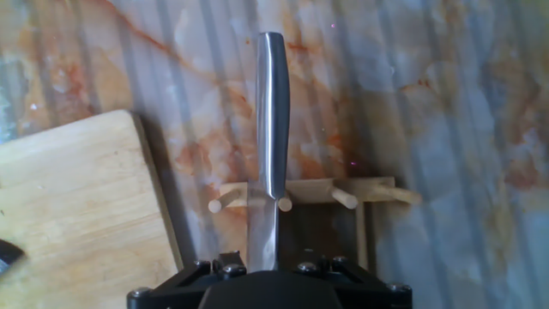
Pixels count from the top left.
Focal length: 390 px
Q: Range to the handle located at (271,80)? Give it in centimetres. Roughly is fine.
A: It's roughly 27 centimetres from the lens.
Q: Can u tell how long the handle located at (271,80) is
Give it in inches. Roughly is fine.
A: 5 inches end to end.
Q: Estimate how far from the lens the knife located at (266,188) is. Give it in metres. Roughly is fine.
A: About 0.27 metres from the camera.
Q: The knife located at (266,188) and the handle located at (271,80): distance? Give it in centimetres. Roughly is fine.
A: Estimated: 8 centimetres.
